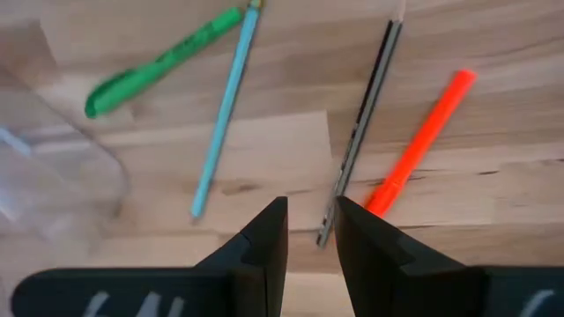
The green pen at pixel (163, 60) is positioned to the gripper's left.
The dark pen at pixel (361, 132) is positioned to the gripper's right.
The red-orange pen at pixel (419, 144) is positioned to the gripper's right.
The teal-blue pencil at pixel (224, 111) is positioned to the gripper's left.
